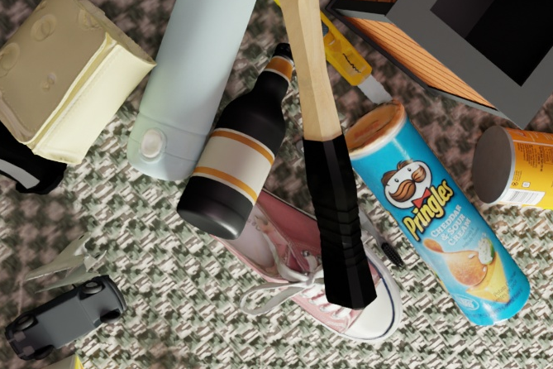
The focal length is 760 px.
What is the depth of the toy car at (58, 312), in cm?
70.2
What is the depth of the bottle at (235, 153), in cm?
66.2
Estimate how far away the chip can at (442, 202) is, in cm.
71.6
